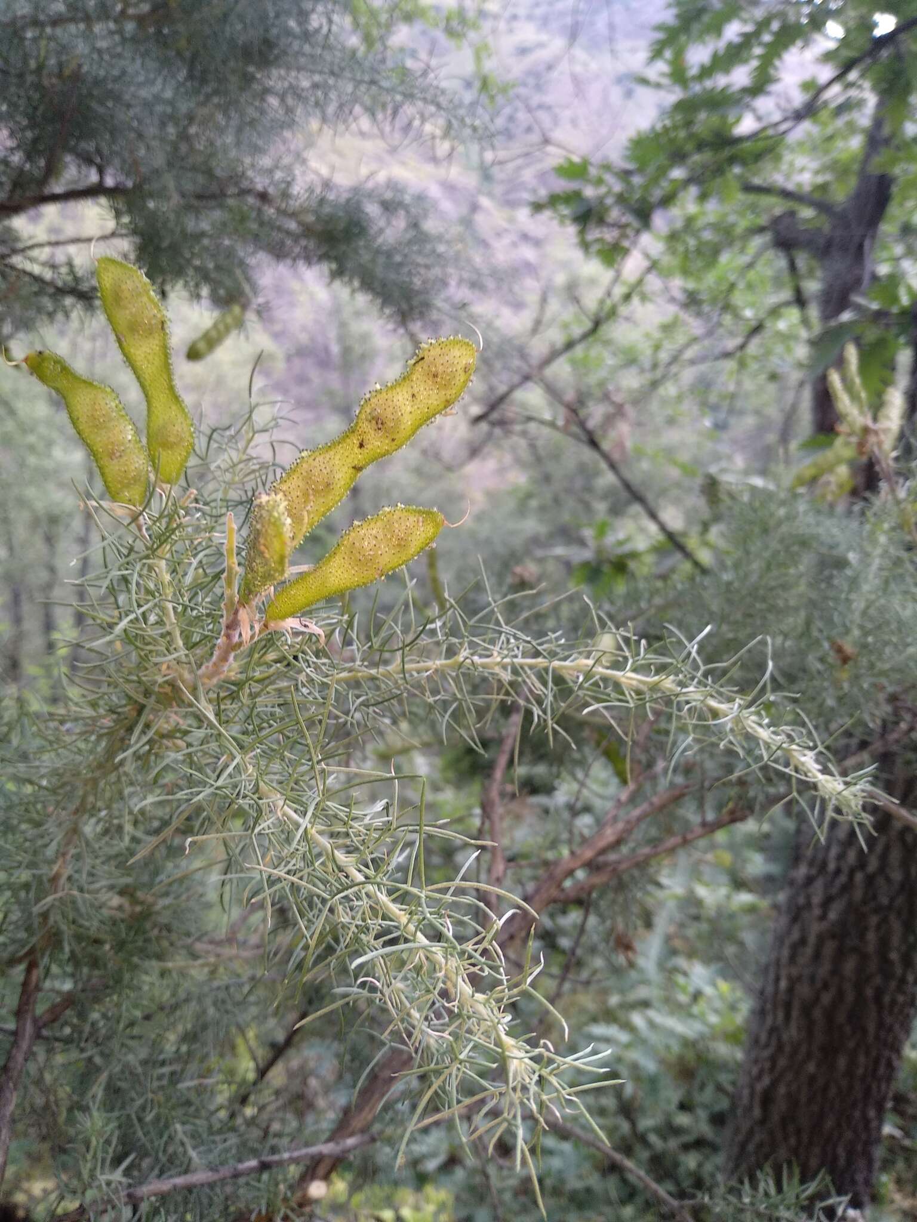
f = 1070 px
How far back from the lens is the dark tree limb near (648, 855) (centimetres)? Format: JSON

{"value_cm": 69.1}

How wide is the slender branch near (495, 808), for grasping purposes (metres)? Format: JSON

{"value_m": 0.013}

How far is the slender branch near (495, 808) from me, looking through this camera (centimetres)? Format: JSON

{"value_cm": 70.6}

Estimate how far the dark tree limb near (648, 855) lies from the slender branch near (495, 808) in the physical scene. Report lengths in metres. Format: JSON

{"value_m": 0.103}

